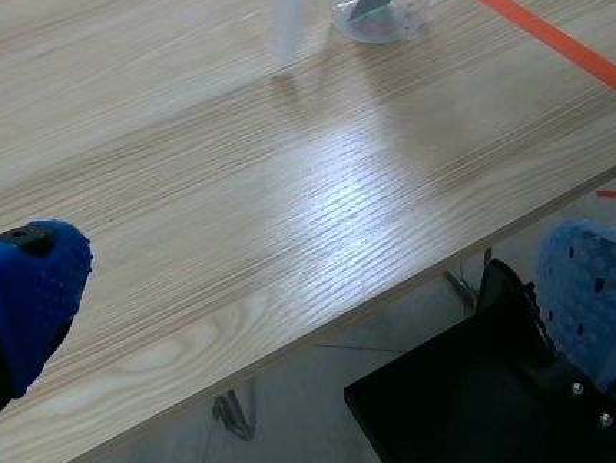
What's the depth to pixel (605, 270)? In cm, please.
~9.8 cm.
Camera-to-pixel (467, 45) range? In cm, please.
~43.0 cm.
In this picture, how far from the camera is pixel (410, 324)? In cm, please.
~109.7 cm.
